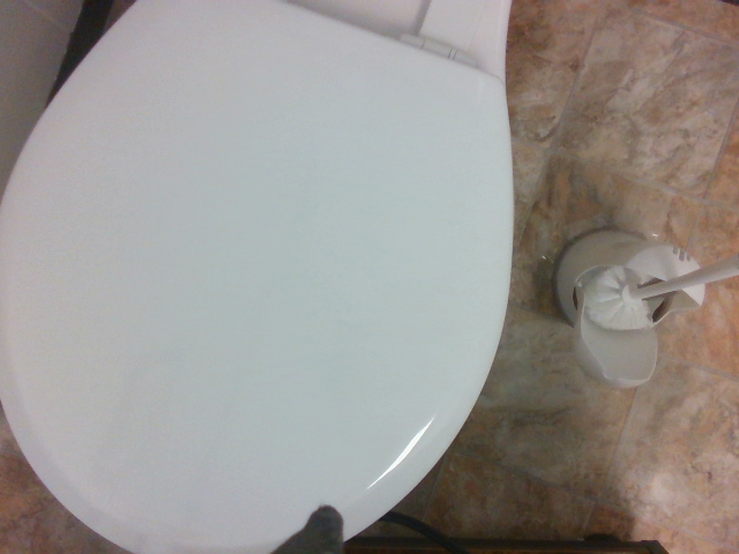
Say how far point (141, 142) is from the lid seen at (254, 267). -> Close to 109 millimeters.
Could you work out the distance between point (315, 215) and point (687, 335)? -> I'd say 643 millimeters.
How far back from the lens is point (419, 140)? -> Estimated at 431 millimeters.
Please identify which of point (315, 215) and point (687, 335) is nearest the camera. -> It's point (315, 215).
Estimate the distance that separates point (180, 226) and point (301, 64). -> It's about 128 millimeters.
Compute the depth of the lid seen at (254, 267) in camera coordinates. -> About 425 millimeters from the camera.
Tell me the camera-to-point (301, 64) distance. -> Depth: 446 millimeters.
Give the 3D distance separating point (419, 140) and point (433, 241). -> About 64 millimeters, straight-line.
